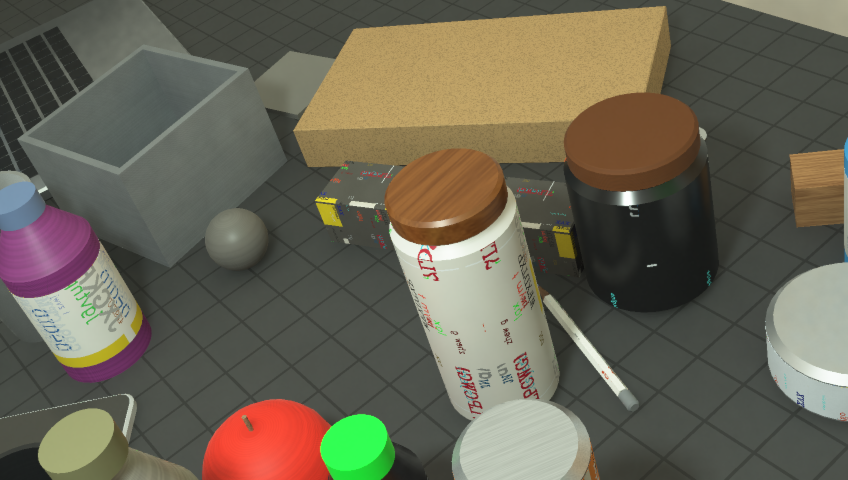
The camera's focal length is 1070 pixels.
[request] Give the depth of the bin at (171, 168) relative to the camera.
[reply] about 74.3 cm
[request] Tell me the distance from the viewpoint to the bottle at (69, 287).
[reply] about 64.5 cm
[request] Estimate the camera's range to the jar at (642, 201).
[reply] about 55.6 cm
